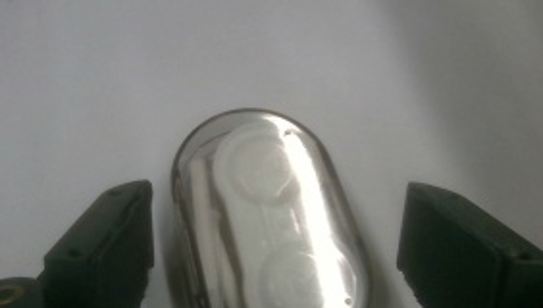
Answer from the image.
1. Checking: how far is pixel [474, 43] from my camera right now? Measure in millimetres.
157 mm
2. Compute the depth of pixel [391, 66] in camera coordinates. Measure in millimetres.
147 mm
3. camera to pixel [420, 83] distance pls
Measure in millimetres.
145 mm
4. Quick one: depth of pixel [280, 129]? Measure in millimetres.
108 mm
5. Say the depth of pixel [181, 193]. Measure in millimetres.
103 mm
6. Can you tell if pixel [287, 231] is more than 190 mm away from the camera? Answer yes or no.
no
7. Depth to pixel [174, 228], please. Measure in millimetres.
110 mm
